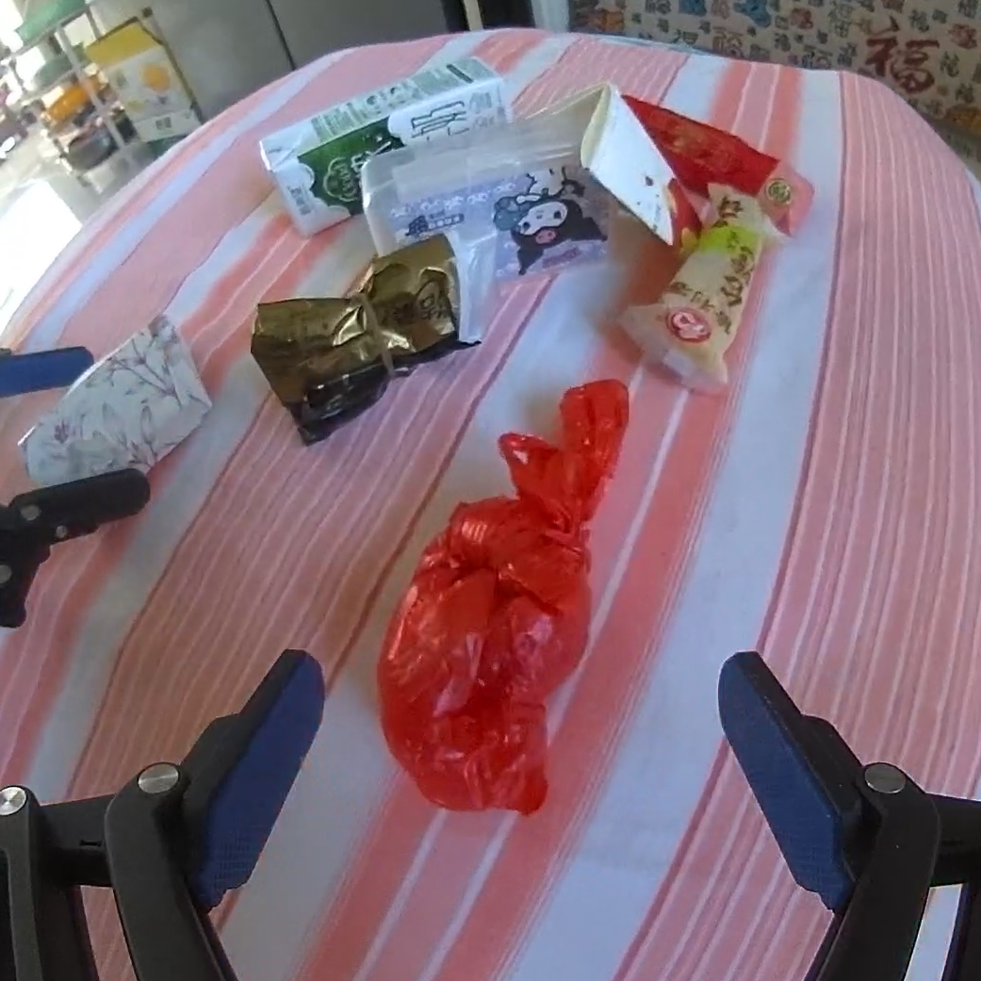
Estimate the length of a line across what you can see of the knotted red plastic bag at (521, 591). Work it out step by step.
Real size ≈ 4.3 cm
Opposite edges: (418, 565), (591, 610)
Size in pixels = √((591 - 418)² + (610 - 565)²) = 179 px
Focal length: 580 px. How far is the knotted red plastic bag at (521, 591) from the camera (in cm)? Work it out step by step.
Distance from the camera = focal length × real size / size in pixels = 580 × 4.3 / 179 = 13.9 cm
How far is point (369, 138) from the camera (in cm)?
21.9
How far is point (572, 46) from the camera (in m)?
0.314
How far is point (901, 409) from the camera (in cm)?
16.8
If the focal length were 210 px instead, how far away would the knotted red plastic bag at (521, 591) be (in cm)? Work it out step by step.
Distance from the camera = focal length × real size / size in pixels = 210 × 4.3 / 179 = 5.0 cm
